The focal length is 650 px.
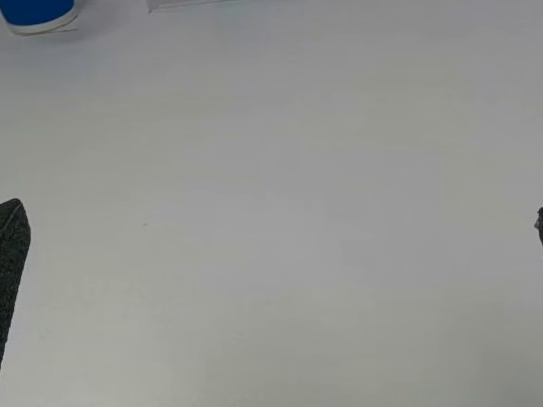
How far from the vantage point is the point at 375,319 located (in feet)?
0.871

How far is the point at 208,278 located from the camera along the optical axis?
0.955ft

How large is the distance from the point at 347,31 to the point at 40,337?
30.4 cm

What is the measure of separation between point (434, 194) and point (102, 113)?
0.215m

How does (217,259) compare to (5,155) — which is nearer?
(217,259)

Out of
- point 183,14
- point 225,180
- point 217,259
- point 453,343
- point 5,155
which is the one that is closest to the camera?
point 453,343

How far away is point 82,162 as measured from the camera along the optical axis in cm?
37.2

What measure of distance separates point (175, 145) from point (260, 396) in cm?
17.9

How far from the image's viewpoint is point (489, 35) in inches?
17.40

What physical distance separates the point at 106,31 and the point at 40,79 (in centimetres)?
7.7

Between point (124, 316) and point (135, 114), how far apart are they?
169 millimetres

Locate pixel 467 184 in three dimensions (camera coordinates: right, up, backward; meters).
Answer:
(0.096, 0.009, -0.326)

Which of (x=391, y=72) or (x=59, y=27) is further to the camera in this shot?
(x=59, y=27)

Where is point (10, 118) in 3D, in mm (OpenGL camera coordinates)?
(-171, 56, -419)

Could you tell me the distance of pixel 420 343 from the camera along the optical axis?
255 mm

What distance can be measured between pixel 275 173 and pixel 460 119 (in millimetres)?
110

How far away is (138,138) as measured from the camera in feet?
1.264

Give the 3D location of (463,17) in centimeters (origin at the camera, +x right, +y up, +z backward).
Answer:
(13.3, 12.9, -46.5)

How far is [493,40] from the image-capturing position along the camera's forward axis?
0.436 metres

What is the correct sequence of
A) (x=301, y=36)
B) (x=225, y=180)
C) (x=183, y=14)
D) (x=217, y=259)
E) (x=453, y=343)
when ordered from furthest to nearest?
(x=183, y=14) > (x=301, y=36) > (x=225, y=180) > (x=217, y=259) > (x=453, y=343)

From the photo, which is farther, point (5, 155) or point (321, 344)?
point (5, 155)

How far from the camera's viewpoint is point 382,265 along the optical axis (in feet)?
0.946

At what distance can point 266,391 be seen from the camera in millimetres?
243
